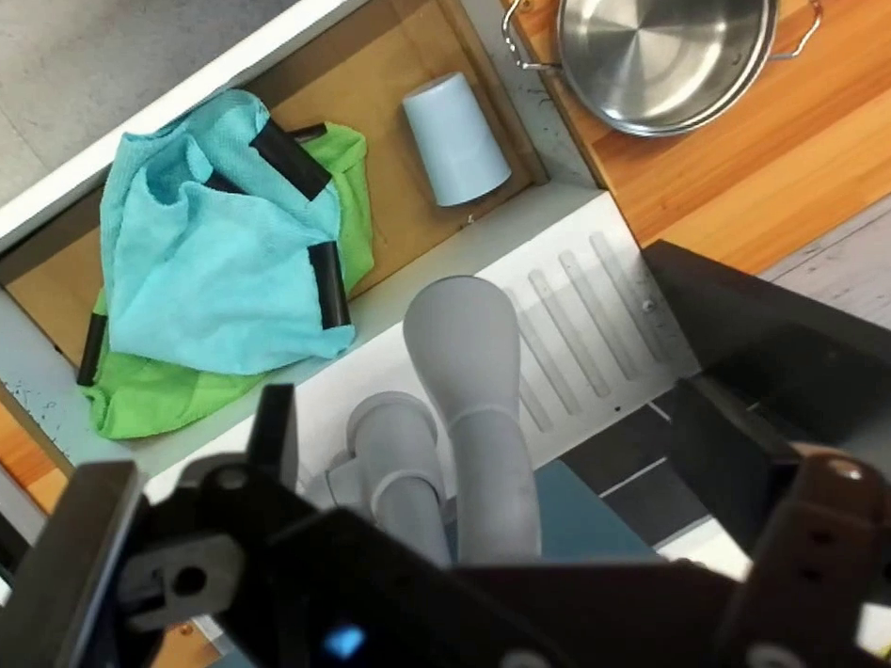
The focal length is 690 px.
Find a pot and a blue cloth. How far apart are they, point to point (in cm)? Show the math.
Pot: at (664, 50), depth ≈ 32.0 cm
Blue cloth: at (208, 276), depth ≈ 39.5 cm
Difference in the image plane ≈ 24.9 cm
Depth difference = 39.5 - 32.0 = 7.5 cm
Distance = sqrt(difference in the image plane^2 + depth difference^2) = sqrt(24.9^2 + 7.5^2) = 26.0 cm
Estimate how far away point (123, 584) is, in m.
0.096
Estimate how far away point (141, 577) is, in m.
0.108
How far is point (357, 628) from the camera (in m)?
0.081
